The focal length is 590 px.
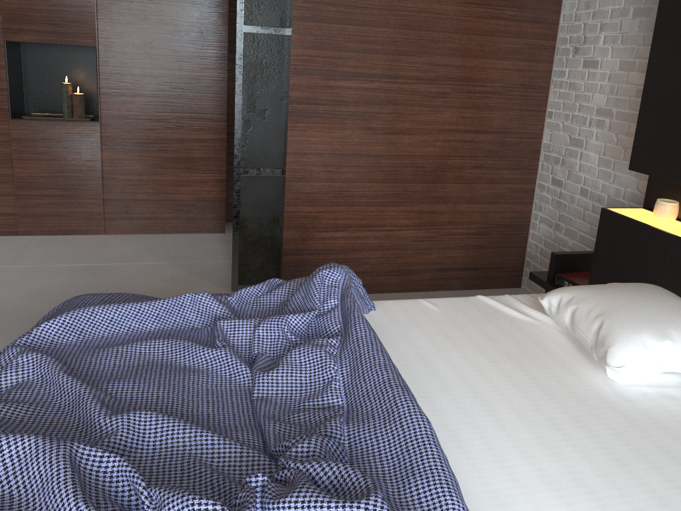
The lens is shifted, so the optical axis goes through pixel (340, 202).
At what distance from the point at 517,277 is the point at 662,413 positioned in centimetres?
206

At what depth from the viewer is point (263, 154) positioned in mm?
3171

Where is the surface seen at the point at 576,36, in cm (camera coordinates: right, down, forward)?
(127, -89, 316)

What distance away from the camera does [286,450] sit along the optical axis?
1163 mm

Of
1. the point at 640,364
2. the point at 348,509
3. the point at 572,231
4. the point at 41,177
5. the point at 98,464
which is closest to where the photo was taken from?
the point at 348,509

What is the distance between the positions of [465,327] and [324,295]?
0.58 m

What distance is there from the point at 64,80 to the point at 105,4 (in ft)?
1.93

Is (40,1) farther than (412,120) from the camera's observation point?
Yes

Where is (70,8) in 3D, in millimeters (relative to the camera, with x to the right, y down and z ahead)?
(-1738, -1247, 3776)

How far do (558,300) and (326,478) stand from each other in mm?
1331

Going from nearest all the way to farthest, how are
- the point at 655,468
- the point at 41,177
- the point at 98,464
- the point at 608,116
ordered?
1. the point at 98,464
2. the point at 655,468
3. the point at 608,116
4. the point at 41,177

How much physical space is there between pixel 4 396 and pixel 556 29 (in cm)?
313

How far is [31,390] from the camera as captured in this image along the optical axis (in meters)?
1.34

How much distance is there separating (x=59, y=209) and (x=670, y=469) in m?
3.87

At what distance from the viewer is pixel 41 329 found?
61.6 inches

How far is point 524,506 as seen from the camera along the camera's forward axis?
4.04ft

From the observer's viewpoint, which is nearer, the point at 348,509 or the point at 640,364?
the point at 348,509

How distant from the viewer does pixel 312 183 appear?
10.4 feet

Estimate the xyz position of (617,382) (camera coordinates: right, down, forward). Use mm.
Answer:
(810, 524, 1718)

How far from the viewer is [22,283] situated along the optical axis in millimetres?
3272

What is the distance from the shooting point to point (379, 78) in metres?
3.13

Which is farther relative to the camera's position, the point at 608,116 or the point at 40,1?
the point at 40,1

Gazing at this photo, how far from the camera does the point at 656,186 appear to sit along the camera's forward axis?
2525 mm
